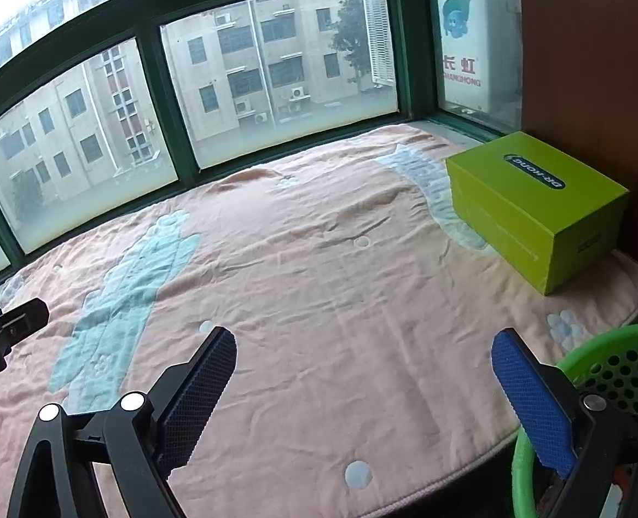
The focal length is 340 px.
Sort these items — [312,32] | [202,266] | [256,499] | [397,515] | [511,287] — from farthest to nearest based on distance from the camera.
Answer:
[312,32], [202,266], [511,287], [256,499], [397,515]

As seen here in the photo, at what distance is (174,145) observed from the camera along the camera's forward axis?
70.1 centimetres

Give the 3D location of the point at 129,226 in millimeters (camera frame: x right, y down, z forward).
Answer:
(-431, -66, 673)

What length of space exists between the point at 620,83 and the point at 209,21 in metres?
0.769

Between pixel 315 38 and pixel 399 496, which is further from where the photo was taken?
pixel 315 38

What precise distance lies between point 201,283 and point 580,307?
47.7 centimetres

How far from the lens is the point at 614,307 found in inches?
9.90

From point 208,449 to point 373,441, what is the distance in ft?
0.493

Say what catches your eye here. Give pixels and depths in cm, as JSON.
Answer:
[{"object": "lime-green box", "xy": [535, 202], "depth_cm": 28.9}, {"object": "brown wall panel", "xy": [618, 48], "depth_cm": 19.9}]

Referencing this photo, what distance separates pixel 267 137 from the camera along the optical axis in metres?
0.797

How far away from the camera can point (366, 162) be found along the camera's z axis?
658mm

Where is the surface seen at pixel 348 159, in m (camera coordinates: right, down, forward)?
(0.060, -0.208, 0.684)

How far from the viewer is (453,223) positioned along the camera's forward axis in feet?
1.446

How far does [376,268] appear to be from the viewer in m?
0.406

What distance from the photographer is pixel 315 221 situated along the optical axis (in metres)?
0.517

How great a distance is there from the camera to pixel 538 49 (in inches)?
12.30

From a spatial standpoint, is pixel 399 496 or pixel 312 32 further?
pixel 312 32

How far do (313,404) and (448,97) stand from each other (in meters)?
0.836
